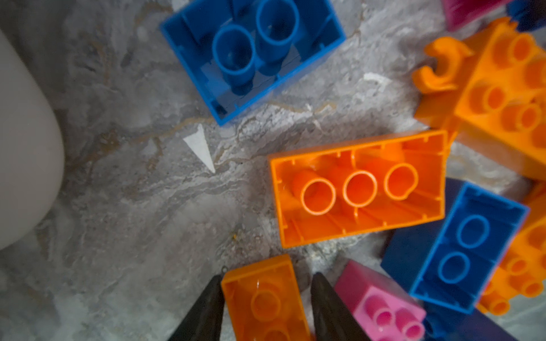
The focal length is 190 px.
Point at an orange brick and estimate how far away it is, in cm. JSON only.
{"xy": [484, 98], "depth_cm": 6.8}
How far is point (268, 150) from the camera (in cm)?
8.7
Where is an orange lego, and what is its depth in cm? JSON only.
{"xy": [366, 185], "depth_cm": 7.3}
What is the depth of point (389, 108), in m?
0.088
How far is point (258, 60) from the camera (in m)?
0.078
